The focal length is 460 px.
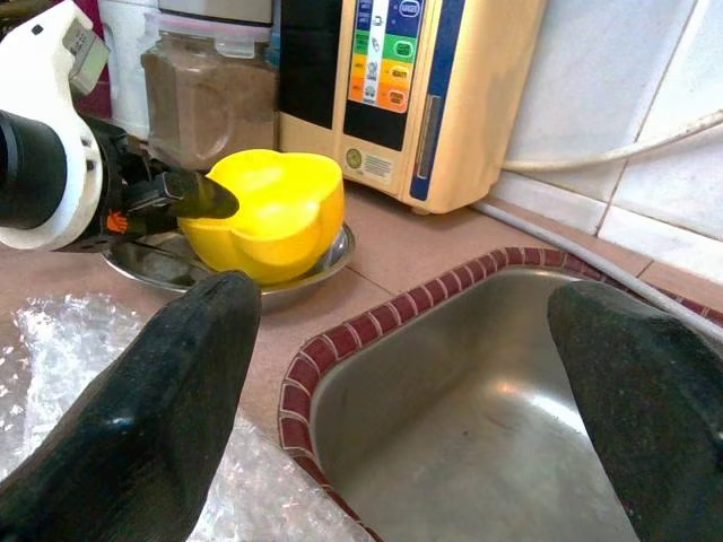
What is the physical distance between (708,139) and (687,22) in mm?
100

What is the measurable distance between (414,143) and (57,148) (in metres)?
0.271

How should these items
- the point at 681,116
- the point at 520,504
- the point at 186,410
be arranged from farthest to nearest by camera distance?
the point at 681,116 → the point at 520,504 → the point at 186,410

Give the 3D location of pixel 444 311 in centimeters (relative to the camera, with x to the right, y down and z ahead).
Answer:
(6.3, 3.4, 33.9)

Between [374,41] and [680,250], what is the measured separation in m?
0.340

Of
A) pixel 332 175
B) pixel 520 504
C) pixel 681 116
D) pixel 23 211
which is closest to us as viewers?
pixel 23 211

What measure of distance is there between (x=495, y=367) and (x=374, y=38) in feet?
1.039

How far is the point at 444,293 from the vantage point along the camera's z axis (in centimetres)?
33.5

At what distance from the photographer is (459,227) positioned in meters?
0.431

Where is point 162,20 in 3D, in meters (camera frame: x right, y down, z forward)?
(-0.182, -0.225, 0.410)

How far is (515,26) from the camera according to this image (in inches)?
14.48

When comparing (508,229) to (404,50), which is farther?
(508,229)

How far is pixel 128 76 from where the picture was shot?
1.630 ft

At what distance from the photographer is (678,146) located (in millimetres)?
401

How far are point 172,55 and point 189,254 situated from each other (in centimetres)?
23.0

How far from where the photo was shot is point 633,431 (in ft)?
0.240

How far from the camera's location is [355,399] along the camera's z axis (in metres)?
0.284

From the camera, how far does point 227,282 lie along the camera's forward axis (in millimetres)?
90

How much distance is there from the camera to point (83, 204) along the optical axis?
0.186m

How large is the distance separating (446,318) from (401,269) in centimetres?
5.2

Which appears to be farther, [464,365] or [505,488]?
[464,365]

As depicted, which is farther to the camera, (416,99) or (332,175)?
(416,99)

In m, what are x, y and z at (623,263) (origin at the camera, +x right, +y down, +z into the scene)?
(0.242, -0.002, 0.412)
